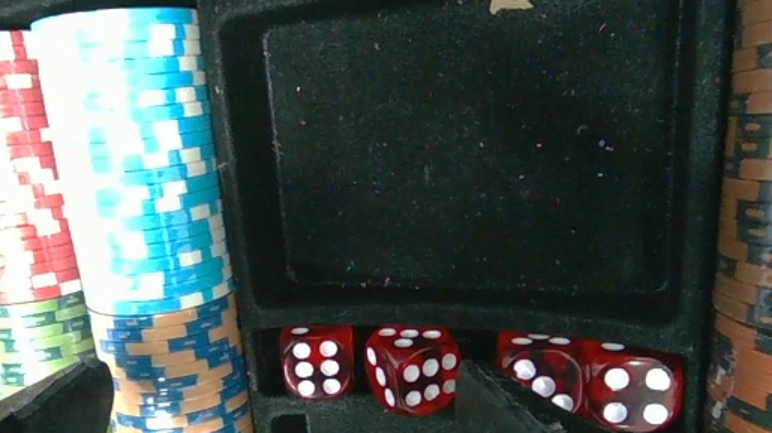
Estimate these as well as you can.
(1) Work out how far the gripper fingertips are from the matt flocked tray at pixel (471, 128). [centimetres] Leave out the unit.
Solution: 7.1
